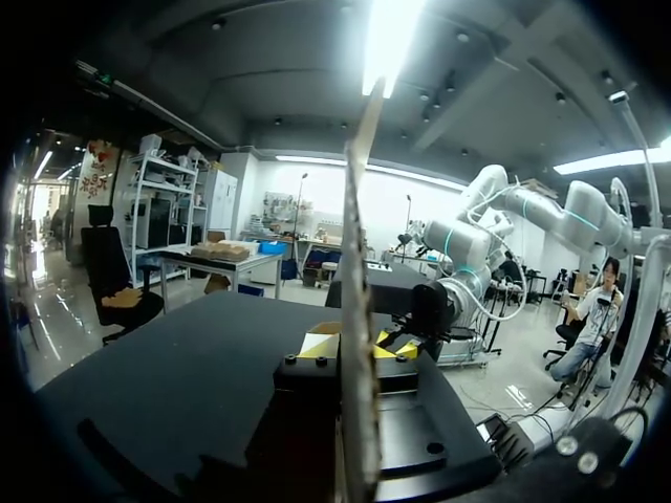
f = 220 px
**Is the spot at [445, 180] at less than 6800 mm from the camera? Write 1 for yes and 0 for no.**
1

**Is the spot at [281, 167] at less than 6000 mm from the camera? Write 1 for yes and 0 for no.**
1

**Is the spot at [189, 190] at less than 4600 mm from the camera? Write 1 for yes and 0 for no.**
1

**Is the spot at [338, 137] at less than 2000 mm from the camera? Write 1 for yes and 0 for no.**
0

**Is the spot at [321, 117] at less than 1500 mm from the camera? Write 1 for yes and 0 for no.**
0

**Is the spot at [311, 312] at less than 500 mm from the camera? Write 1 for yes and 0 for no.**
0

